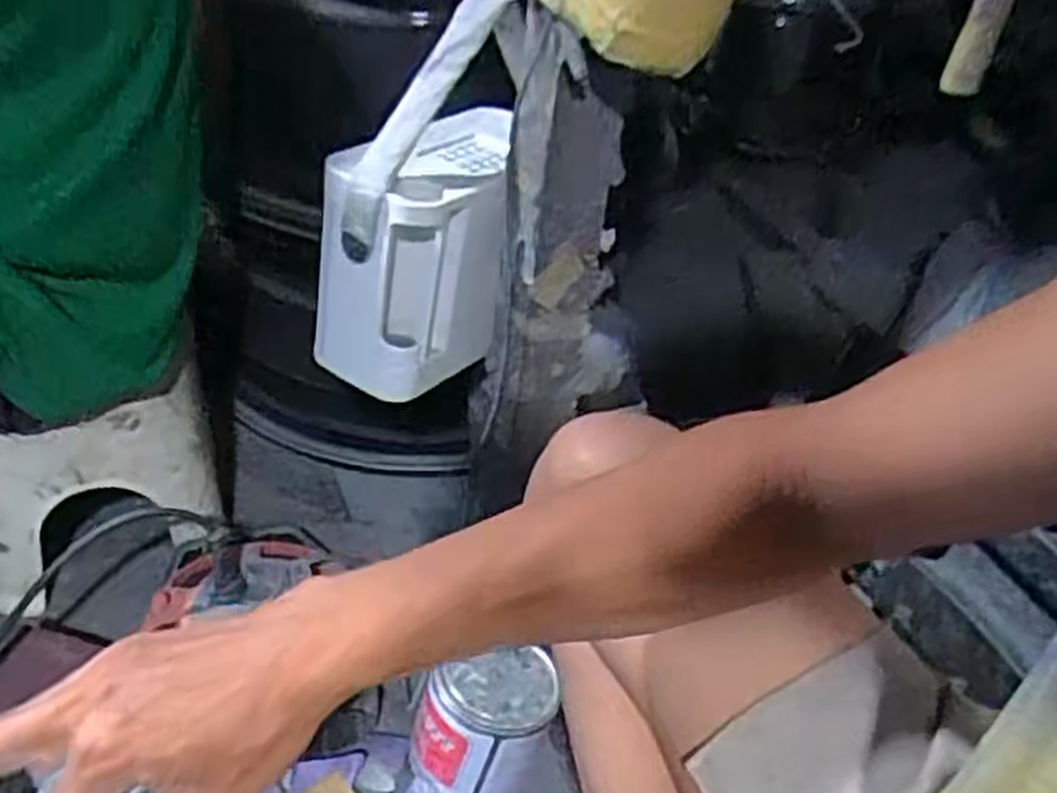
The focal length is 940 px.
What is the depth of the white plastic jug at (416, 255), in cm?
69.0
